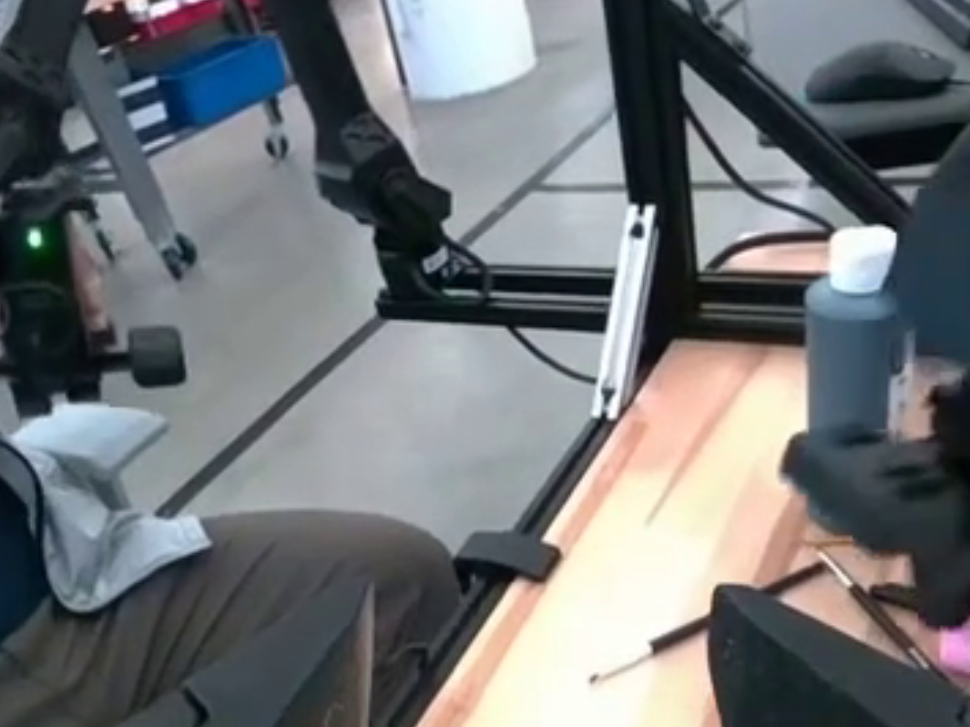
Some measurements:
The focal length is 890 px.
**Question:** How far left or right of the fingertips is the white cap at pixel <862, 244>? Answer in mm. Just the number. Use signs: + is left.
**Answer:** -171

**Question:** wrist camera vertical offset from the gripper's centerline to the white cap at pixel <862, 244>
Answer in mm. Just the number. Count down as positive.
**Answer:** -8

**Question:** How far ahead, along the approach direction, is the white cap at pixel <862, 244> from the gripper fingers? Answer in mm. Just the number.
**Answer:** 314

